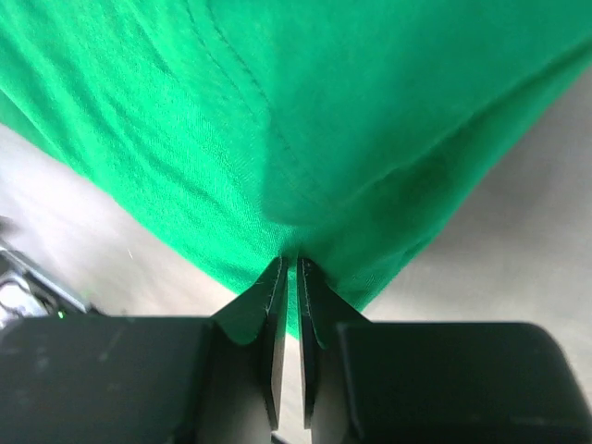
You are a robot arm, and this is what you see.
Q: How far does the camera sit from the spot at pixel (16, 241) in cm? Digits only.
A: 42.7
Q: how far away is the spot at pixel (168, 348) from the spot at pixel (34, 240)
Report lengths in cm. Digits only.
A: 43.1
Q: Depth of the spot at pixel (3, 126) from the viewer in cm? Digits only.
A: 23.4
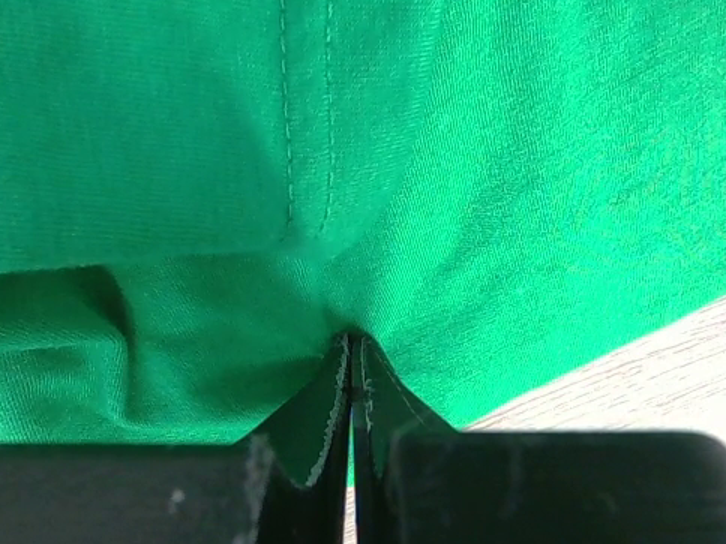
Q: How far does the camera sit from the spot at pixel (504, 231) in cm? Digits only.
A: 14.7
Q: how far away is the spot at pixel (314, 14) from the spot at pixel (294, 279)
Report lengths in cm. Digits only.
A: 5.8
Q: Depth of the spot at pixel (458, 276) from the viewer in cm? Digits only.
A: 15.1
